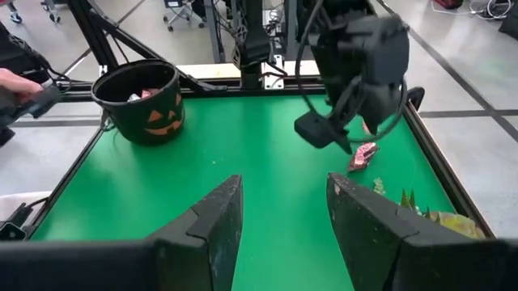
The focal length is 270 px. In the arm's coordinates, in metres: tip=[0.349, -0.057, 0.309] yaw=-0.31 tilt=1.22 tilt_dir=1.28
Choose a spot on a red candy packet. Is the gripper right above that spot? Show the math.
Red candy packet: pixel (366, 152)
Going straight down, the gripper lands: below the picture
Offset right in the picture ≈ 0.184 m
Offset up in the picture ≈ 0.301 m
Picture right, in the arm's axes = (cos(yaw), sin(yaw)) = (cos(-0.31), sin(-0.31)) = (0.952, -0.305)
Picture up, in the arm's axes = (-sin(yaw), cos(yaw)) = (0.305, 0.952)
Move = offset right × picture right + offset up × picture up = 0.184 × (0.952, -0.305) + 0.301 × (0.305, 0.952) = (0.267, 0.230) m
Goal = tip + move = (0.349, -0.057) + (0.267, 0.230) = (0.616, 0.173) m
Length of the move = √(0.267² + 0.230²) = 0.352 m
Lined up (within 0.02 m)? 0.352 ≥ 0.02, so no
